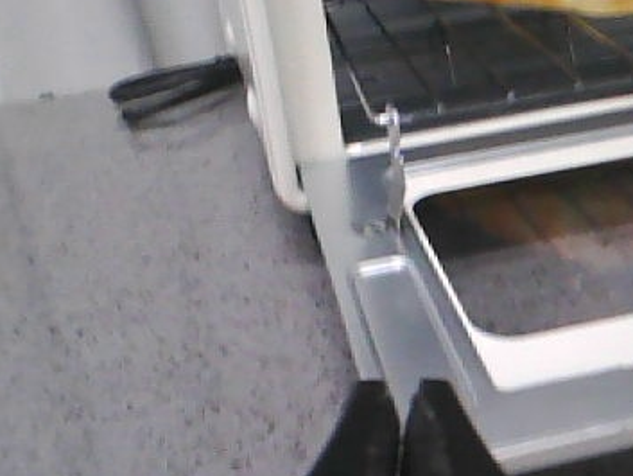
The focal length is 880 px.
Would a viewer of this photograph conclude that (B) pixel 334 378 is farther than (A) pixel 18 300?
No

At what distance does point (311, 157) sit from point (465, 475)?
24.6 cm

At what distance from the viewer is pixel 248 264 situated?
0.36 metres

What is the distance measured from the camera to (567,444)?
192 mm

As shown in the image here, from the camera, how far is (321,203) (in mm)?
302

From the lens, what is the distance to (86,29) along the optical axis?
59.0 centimetres

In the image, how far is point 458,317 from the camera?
9.36 inches

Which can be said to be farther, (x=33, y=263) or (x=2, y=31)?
(x=2, y=31)

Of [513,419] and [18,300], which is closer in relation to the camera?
[513,419]

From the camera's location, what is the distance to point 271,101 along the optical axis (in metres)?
0.31

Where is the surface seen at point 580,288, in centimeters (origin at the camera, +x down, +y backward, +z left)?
(1.7, -29.9, -9.1)

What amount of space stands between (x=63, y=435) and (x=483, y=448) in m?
0.22

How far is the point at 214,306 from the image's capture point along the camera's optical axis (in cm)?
33.4

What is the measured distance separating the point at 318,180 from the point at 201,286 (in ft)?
0.22

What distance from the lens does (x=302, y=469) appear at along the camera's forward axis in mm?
251

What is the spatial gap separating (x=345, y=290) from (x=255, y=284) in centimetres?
9.0

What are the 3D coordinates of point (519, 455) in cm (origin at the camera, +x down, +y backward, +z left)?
(4.7, -19.2, -4.4)

